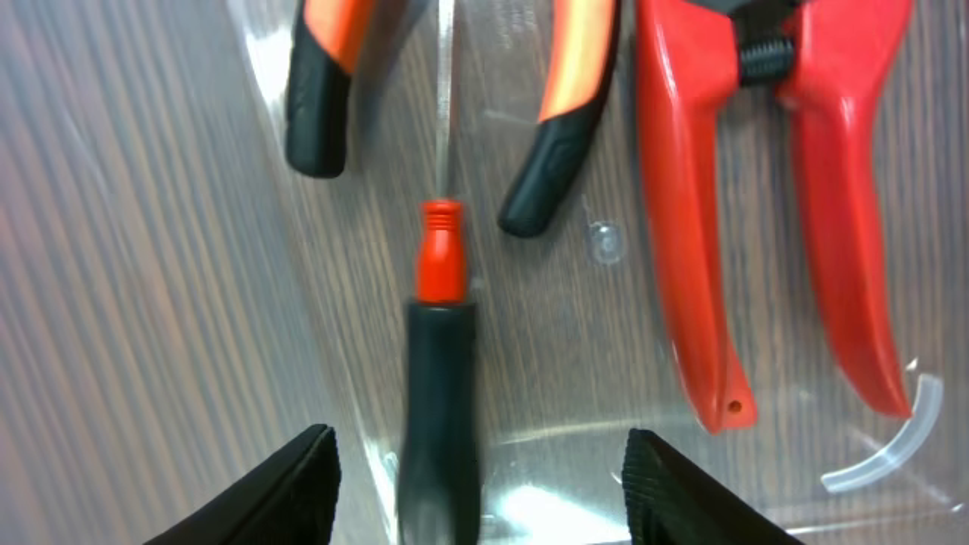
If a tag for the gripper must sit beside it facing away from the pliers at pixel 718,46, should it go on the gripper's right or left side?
left
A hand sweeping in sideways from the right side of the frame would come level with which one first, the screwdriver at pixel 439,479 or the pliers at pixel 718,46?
the pliers
